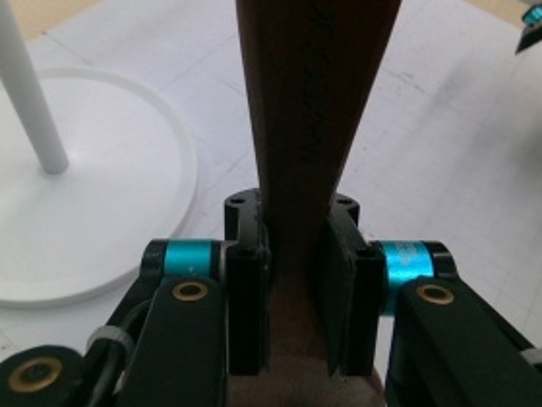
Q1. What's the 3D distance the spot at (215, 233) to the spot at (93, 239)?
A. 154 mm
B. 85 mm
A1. B.

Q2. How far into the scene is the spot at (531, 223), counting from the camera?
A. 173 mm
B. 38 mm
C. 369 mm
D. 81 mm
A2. C.

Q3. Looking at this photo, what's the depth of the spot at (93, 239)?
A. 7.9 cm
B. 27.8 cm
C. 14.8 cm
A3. B.

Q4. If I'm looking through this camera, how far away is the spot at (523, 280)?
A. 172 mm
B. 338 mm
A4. B.

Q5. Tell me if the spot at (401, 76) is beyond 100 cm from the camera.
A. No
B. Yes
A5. A.

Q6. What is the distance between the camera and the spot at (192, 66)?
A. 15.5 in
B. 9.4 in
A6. A.

